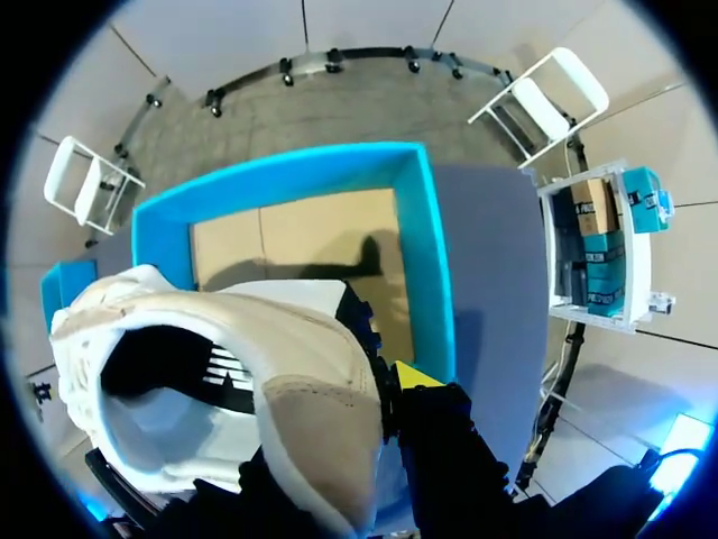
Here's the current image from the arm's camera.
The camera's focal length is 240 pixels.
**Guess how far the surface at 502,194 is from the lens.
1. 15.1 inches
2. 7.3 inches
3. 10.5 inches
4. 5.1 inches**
1

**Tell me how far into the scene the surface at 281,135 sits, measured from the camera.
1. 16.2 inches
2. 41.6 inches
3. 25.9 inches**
2

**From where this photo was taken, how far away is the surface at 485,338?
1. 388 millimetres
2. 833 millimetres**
1

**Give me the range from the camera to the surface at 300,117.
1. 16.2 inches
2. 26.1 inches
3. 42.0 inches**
3

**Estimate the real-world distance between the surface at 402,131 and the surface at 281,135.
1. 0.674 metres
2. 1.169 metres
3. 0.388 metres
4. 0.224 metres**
1

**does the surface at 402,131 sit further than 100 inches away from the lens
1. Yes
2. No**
2

